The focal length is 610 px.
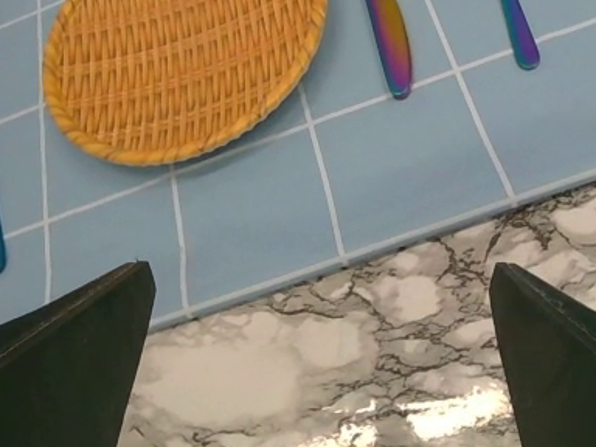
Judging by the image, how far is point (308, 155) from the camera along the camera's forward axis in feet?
1.051

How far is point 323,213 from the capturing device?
0.304 m

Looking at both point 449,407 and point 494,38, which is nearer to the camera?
point 449,407

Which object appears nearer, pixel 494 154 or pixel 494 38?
pixel 494 154

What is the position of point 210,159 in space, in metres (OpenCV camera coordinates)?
(-0.048, -0.036, 0.340)

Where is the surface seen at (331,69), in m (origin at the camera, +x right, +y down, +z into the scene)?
(0.019, -0.086, 0.335)

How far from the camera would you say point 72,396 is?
0.369 ft

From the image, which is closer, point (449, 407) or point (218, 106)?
point (449, 407)

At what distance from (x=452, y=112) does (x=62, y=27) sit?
0.813ft

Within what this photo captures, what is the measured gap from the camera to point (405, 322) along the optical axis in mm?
276

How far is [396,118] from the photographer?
31.1 cm

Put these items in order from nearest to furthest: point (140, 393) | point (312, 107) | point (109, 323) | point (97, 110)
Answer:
point (109, 323)
point (140, 393)
point (312, 107)
point (97, 110)

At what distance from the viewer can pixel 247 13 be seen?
357 millimetres

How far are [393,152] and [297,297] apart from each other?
86 millimetres

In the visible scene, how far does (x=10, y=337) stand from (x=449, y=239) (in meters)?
0.215

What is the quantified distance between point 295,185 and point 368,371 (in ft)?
0.332

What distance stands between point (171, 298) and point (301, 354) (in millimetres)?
74

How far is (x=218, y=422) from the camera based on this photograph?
29.0 cm

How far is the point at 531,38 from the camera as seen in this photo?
0.300 meters

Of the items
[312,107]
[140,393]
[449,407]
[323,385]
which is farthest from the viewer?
[312,107]

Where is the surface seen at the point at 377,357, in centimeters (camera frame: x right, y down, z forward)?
(3.6, 6.1, 27.5)

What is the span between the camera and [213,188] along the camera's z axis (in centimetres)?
33.3

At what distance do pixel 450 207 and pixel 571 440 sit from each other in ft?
0.629
